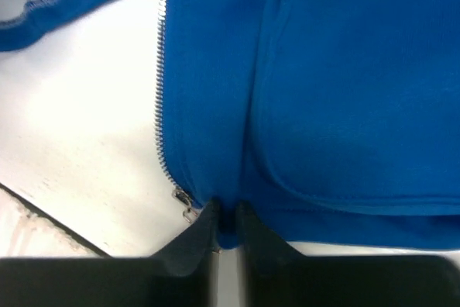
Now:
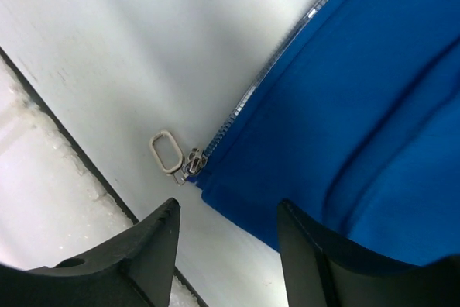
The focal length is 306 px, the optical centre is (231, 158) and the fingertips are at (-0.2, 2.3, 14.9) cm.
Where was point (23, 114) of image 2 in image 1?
[27, 224]
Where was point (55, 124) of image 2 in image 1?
[50, 221]
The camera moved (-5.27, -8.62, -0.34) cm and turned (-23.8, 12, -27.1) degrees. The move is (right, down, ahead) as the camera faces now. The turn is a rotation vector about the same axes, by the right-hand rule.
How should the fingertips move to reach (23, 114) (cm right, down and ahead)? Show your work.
Match in image 1: (27, 224)
Lens distortion: small
With the camera's turn undone = (27, 224) rotated by (23.8, -12, 27.1) degrees = (-78, -49)
Shift in y = -49 - 114 = -163 px
Pixels from centre = -49 - 158 = -207 px
Depth = (focal length * move down - pixels from centre * move ahead) / shift = (306 * (-8.62) - (-207) * (-0.34)) / (-163) = (-2637.72 - 70.38) / (-163) = -2708.1 / (-163) = 16.6 cm
Right of the camera = (x - centre x) * depth / focal length = (23 - 231) * 16.6 / 306 = -11.3 cm
Down from the camera = (y - centre y) * depth / focal length = (114 - 158) * 16.6 / 306 = -2.4 cm
Offset = (right, down, depth) - fingertips = (-11.3, -2.4, 16.6) - (-0.2, 2.3, 14.9) = (-11.1, -4.7, 1.7) cm
Between the fingers? no
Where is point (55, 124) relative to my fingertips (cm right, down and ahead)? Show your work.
Match in image 1: (50, 221)
Lens distortion: small
With the camera's turn undone = (50, 221) rotated by (23.8, -12, 27.1) degrees = (-44, -35)
Shift in y = -35 - 124 = -159 px
Pixels from centre = -35 - 158 = -193 px
Depth = (focal length * move down - pixels from centre * move ahead) / shift = (306 * (-8.62) - (-193) * (-0.34)) / (-159) = (-2637.72 - 65.62) / (-159) = -2703.34 / (-159) = 17.0 cm
Right of the camera = (x - centre x) * depth / focal length = (55 - 231) * 17.0 / 306 = -9.8 cm
Down from the camera = (y - centre y) * depth / focal length = (124 - 158) * 17.0 / 306 = -1.9 cm
Offset = (right, down, depth) - fingertips = (-9.8, -1.9, 17.0) - (-0.2, 2.3, 14.9) = (-9.6, -4.2, 2.1) cm
Between the fingers? no
